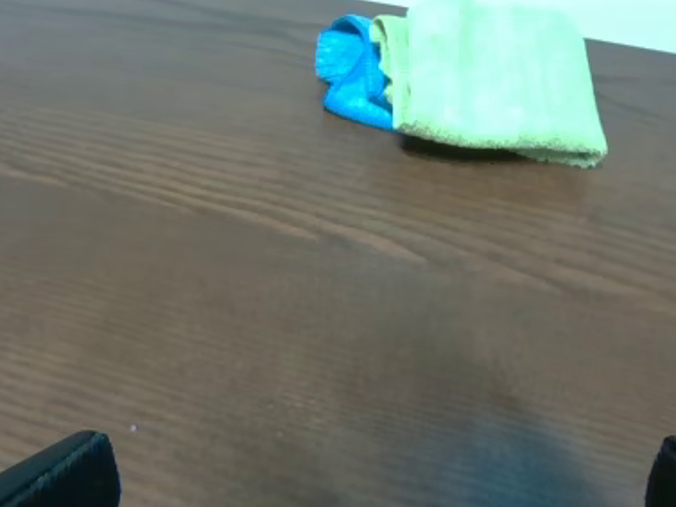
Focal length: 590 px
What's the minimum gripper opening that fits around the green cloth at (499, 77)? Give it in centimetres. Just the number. 14.5
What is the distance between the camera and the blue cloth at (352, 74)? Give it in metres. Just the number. 0.417
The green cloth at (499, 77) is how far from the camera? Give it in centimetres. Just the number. 38.0
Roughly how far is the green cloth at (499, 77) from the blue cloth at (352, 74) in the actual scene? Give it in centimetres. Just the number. 10.5
